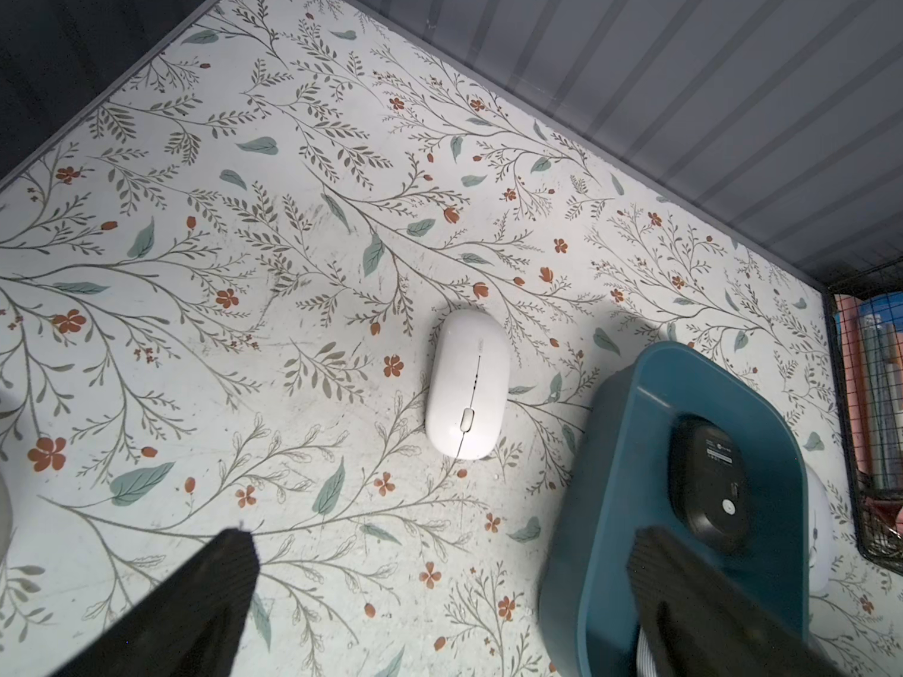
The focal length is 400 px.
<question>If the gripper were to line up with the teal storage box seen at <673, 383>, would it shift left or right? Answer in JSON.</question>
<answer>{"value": "right"}</answer>
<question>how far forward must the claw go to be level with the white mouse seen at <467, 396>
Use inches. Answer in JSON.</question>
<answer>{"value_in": 6.7}</answer>
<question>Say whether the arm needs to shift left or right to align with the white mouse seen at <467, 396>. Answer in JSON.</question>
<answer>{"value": "right"}</answer>
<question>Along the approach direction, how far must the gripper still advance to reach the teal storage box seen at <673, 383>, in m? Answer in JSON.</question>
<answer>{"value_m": 0.227}</answer>
